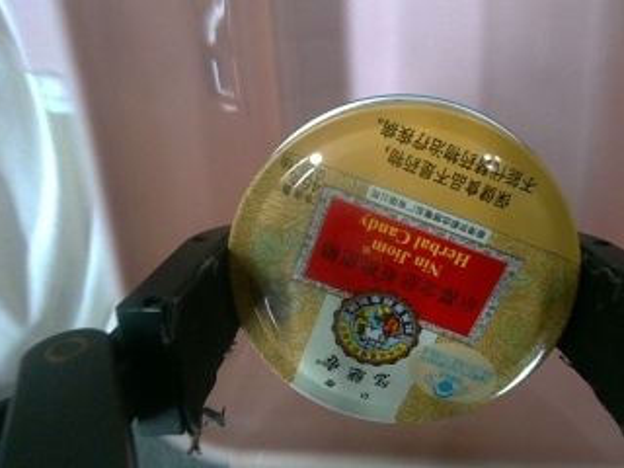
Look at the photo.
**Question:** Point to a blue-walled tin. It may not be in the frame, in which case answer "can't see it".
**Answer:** can't see it

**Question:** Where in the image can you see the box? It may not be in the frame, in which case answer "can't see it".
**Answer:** (x=621, y=117)

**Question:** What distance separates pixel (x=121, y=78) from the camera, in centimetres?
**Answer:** About 21.3cm

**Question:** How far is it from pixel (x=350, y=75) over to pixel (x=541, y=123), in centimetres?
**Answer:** About 8.9cm

